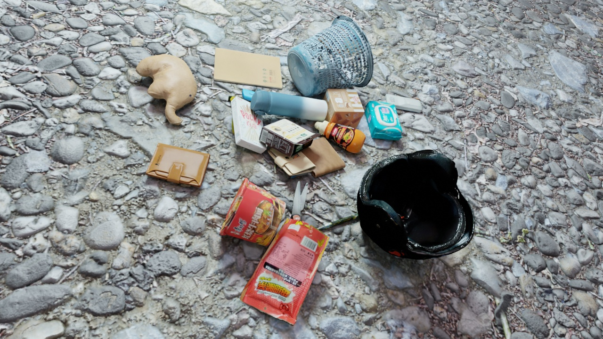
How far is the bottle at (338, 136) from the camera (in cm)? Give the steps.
Opposite edges: (314, 126), (363, 144)
True size parallel to the image plane ≈ 14.9 cm
Apparent size = sqrt((363 - 314)^2 + (144 - 126)^2) = 52 px
Focal length ≈ 430 px
Distance = focal length * true size / apparent size = 430 * 14.9 / 52 = 123.2 cm
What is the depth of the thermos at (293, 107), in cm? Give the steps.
Opposite edges: (250, 101), (327, 109)
True size parallel to the image plane ≈ 22.0 cm
Apparent size = sqrt((327 - 250)^2 + (109 - 101)^2) = 77 px
Distance = focal length * true size / apparent size = 430 * 22.0 / 77 = 122.9 cm
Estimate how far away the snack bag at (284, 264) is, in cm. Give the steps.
Opposite edges: (307, 223), (265, 313)
True size parallel to the image plane ≈ 21.3 cm
Apparent size = sqrt((307 - 265)^2 + (313 - 223)^2) = 99 px
Distance = focal length * true size / apparent size = 430 * 21.3 / 99 = 92.5 cm
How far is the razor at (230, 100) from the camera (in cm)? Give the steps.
Opposite edges: (234, 95), (232, 133)
True size parallel to the image plane ≈ 10.5 cm
Apparent size = sqrt((234 - 232)^2 + (133 - 95)^2) = 38 px
Distance = focal length * true size / apparent size = 430 * 10.5 / 38 = 118.8 cm
